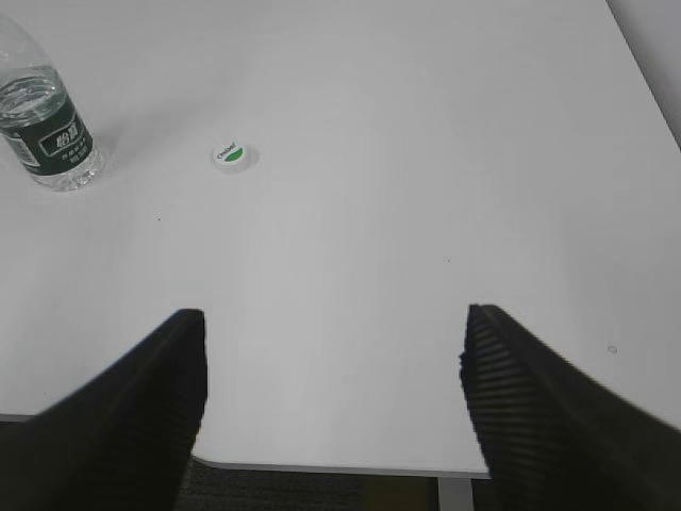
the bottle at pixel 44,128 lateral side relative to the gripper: left
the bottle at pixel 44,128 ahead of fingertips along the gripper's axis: 31.5 cm
